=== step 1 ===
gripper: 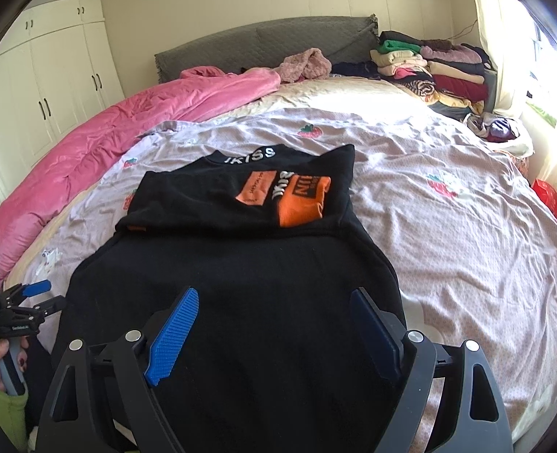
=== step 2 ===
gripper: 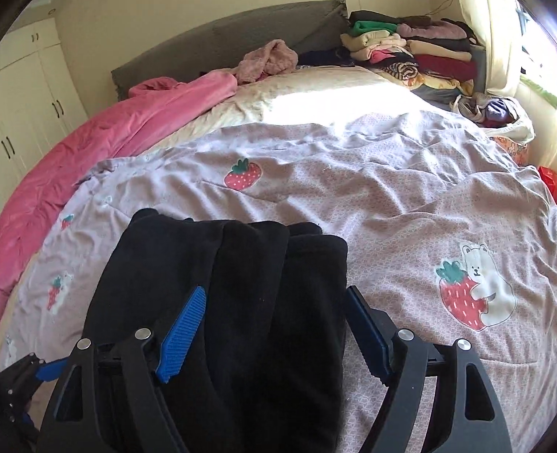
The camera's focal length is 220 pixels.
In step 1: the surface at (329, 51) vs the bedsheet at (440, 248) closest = bedsheet at (440, 248)
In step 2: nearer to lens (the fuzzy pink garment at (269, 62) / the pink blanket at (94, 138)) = pink blanket
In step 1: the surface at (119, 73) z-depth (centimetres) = 175.6
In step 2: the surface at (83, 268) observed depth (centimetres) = 25.4
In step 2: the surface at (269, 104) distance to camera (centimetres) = 63.2
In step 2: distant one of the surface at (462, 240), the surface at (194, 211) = surface at (194, 211)
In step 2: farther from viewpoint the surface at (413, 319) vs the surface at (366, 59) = surface at (366, 59)
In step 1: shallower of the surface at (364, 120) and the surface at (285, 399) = surface at (285, 399)
